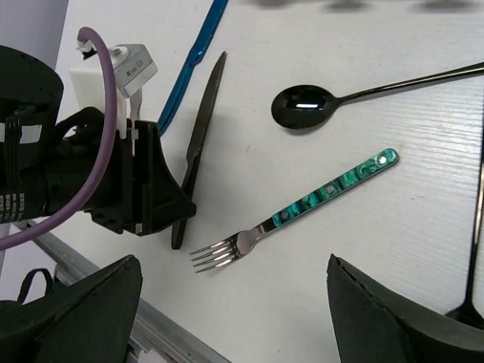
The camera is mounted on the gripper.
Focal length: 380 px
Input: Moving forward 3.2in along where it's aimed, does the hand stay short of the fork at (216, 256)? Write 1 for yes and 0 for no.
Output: 1
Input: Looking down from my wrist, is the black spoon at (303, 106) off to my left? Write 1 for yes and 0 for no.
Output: 0
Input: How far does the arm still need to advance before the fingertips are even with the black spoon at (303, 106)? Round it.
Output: 19cm
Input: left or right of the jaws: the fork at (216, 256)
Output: left
